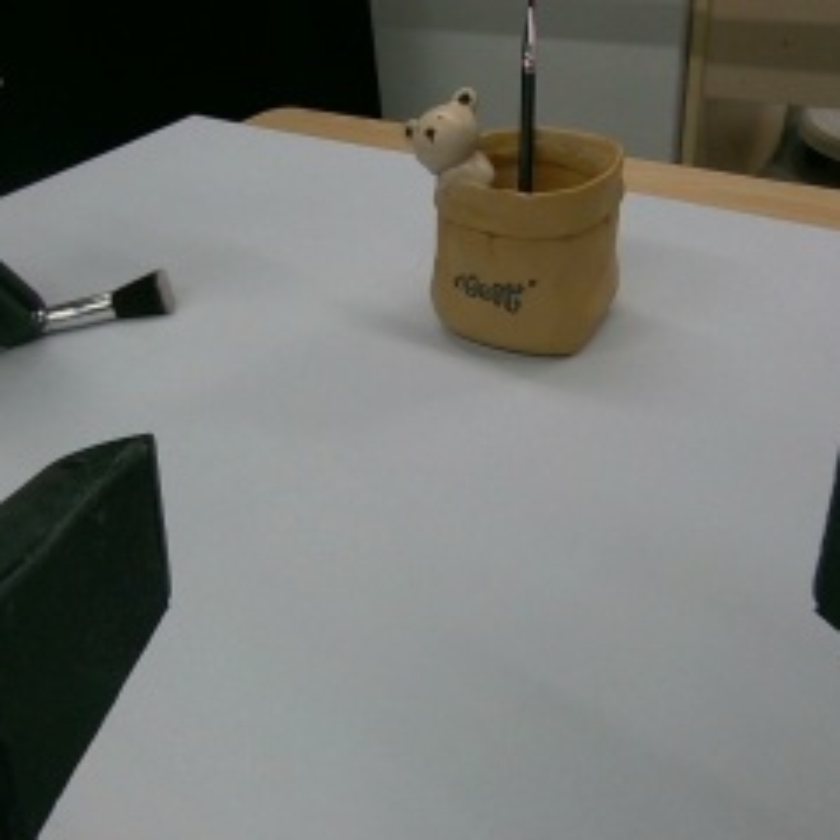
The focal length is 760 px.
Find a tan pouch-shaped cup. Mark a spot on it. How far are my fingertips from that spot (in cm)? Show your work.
Where the fingertips would meet: at (481, 464), depth ≈ 11.2 cm
Tan pouch-shaped cup: at (523, 288), depth ≈ 31.2 cm
Forward = object depth − fingertip depth = 31.2 − 11.2 = 20.0 cm
Right of the fingertips ≈ 3.3 cm
Down from the fingertips ≈ -6.0 cm
Distance = √(forward² + right² + down²) = √(20.0² + 3.3² + (-6.0)²) = 21.1 cm
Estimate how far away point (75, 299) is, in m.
0.434
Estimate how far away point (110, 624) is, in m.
0.076
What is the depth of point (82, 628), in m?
0.072
